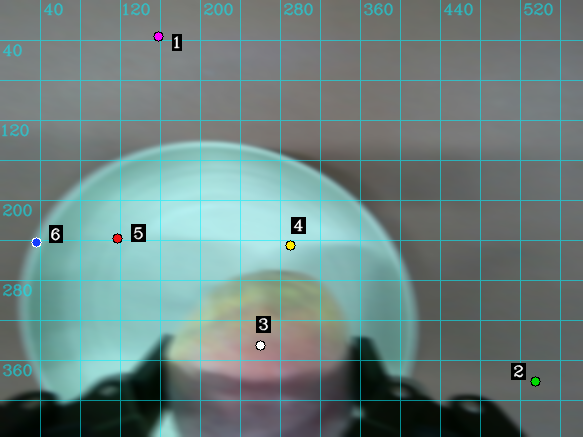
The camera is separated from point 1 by 19 cm.
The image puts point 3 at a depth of 11 cm.
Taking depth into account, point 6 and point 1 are 13 cm apart.
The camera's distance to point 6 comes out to 19 cm.
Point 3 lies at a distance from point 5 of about 14 cm.
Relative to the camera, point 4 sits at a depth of 21 cm.
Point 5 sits 21 cm from the camera.
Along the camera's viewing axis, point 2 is 24 cm out.
